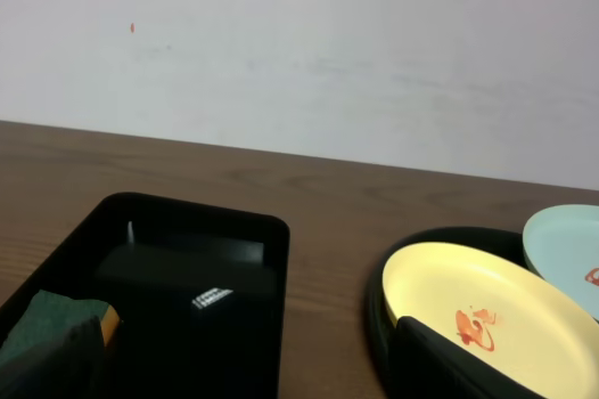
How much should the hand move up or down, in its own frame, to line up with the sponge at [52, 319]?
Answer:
10.6 centimeters down.
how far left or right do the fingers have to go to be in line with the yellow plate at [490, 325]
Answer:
21.4 centimeters right.
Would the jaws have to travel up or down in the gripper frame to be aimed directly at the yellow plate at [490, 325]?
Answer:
Down.
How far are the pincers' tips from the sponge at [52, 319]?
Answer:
20.6 centimeters.
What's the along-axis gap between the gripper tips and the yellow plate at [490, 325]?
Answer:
17.4 centimeters.
